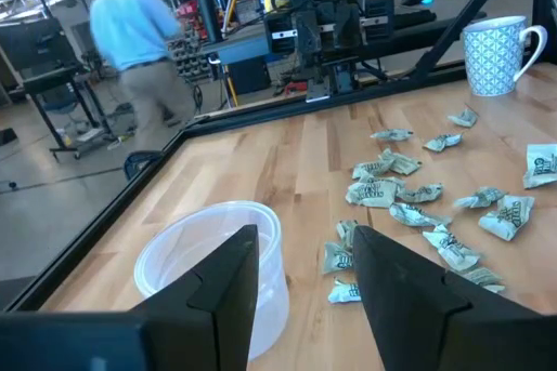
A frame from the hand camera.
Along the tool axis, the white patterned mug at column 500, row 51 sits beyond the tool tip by 35.4 centimeters.
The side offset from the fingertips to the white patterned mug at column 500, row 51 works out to 26.1 centimeters to the right.
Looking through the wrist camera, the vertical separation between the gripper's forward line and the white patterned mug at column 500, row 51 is 5.8 centimeters up.
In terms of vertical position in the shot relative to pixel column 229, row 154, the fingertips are further down.
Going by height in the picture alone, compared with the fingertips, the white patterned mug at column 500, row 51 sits higher.
